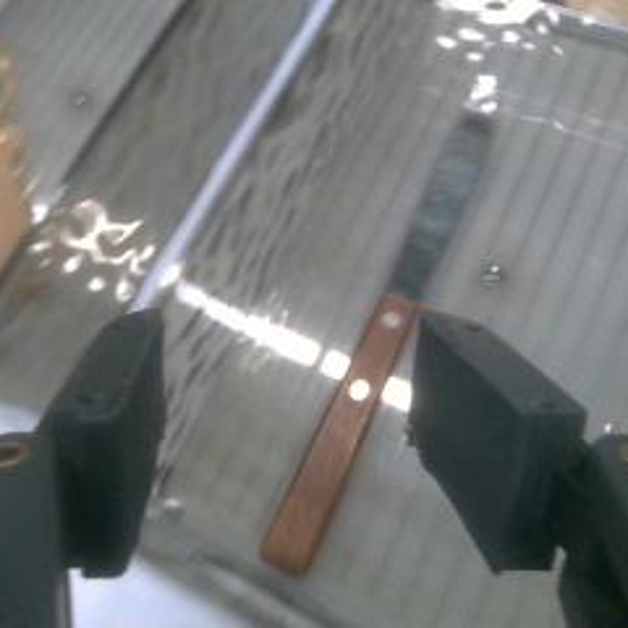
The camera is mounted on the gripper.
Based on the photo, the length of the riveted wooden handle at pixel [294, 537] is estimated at one hundred two millimetres.
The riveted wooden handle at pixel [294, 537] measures fourteen millimetres across.
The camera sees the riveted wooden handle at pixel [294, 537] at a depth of one hundred eighty-eight millimetres.
